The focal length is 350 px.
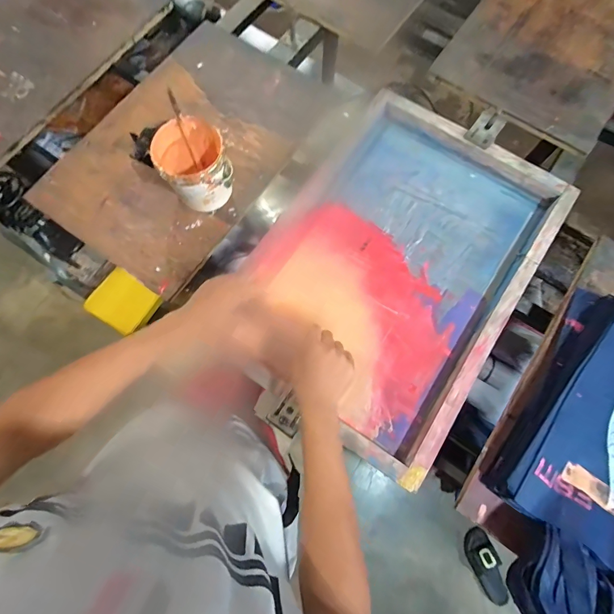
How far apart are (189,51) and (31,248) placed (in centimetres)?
124.2

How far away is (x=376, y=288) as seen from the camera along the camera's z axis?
67.0 cm

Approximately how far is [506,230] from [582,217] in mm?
1411

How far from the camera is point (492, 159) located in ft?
2.35

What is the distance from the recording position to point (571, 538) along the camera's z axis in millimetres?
491

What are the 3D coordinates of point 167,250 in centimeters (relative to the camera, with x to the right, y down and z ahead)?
(-28.2, -11.4, 70.0)

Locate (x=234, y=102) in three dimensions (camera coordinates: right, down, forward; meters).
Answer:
(-0.174, -0.492, 0.837)

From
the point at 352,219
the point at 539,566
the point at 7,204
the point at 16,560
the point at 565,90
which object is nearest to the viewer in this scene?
the point at 16,560

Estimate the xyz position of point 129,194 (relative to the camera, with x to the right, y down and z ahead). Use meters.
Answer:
(-0.379, -0.239, 0.743)

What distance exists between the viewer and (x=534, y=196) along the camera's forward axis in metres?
0.71

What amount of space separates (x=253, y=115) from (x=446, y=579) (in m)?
1.72

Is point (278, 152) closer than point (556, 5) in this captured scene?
Yes

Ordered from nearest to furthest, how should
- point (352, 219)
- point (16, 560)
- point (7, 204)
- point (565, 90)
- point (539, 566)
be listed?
point (16, 560), point (539, 566), point (352, 219), point (565, 90), point (7, 204)

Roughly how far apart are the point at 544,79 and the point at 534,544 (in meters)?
0.97

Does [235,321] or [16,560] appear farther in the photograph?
[235,321]

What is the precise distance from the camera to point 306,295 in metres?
0.65

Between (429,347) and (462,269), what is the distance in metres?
0.17

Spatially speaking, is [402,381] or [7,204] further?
[7,204]

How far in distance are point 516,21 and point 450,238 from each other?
2.152ft

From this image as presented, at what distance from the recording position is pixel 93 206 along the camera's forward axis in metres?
0.73

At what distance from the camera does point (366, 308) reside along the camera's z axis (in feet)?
2.15

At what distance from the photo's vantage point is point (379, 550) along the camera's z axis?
1424 mm

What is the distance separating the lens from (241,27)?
1012 mm
